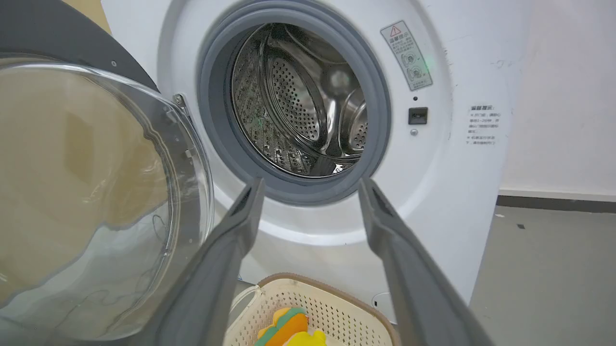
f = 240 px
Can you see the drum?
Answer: yep
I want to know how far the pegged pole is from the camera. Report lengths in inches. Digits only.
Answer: not in view
